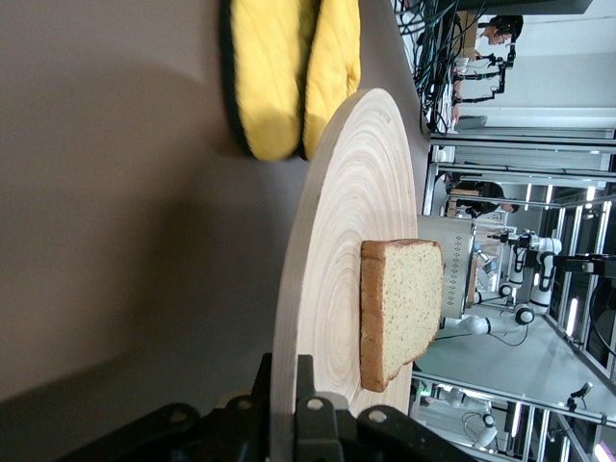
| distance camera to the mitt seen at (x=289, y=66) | 242 millimeters |
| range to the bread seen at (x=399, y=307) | 296 millimeters |
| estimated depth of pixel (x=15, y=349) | 124 millimeters |
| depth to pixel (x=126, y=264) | 162 millimeters |
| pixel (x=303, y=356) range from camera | 160 millimeters |
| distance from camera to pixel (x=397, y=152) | 283 millimeters |
